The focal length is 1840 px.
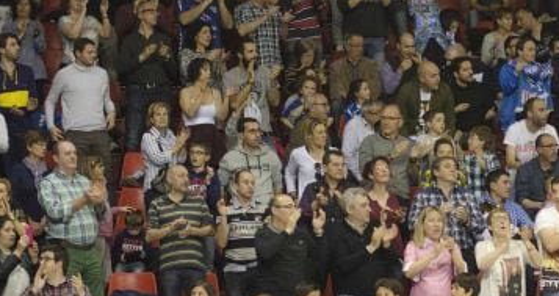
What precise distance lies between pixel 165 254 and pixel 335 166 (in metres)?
1.63

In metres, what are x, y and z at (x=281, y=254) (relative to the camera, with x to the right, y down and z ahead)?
(0.01, 0.85, 14.72)

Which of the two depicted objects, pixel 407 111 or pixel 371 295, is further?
pixel 407 111

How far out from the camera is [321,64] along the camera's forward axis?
1889cm

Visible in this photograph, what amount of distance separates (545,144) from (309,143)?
83.0 inches

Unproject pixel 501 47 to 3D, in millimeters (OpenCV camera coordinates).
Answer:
(2327, -1050, 19198)

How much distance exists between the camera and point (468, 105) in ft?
59.1

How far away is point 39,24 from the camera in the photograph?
19.2 meters

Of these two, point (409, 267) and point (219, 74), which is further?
point (219, 74)

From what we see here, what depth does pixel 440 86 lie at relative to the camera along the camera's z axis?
17.6 metres

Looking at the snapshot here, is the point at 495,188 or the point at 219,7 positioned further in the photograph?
the point at 219,7

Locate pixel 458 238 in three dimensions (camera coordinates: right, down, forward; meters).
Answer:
(1.50, 0.76, 15.44)

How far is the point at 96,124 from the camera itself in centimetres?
1738

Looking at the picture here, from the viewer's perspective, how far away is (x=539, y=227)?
48.0 feet

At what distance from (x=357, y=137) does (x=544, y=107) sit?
5.75 feet

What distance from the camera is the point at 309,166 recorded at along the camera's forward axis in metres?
16.4

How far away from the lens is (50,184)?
1554 centimetres

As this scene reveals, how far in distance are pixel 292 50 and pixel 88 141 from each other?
2821 millimetres

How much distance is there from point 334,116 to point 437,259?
154 inches

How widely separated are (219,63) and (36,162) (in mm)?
2468

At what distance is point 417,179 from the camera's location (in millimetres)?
16382
